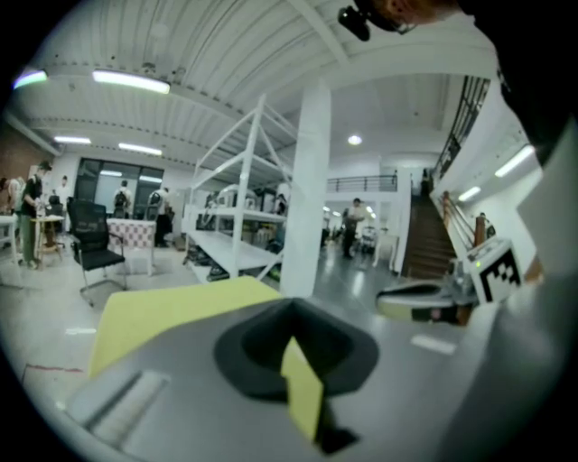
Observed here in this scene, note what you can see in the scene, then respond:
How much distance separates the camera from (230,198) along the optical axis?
1.113 m

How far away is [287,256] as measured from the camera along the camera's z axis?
3.739 ft

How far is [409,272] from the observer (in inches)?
74.25

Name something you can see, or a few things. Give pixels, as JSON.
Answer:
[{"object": "table", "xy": [171, 311]}]

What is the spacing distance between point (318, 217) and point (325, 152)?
0.622 metres

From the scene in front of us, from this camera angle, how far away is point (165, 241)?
3.264 metres

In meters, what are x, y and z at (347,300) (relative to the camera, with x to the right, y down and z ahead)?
(0.582, 0.704, 1.228)

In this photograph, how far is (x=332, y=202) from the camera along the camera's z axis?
7185mm

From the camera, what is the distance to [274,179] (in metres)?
1.413

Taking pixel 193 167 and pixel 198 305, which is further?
pixel 193 167

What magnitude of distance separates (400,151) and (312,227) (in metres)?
7.525

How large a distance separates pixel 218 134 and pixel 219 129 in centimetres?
23.5

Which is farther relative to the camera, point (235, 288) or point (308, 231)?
point (308, 231)

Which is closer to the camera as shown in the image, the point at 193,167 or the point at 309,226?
the point at 309,226

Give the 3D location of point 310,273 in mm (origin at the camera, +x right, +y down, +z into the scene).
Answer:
(184, 378, 1172)

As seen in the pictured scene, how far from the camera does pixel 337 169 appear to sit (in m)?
7.033

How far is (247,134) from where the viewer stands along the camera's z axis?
3.971 ft

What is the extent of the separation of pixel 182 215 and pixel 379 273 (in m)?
5.883
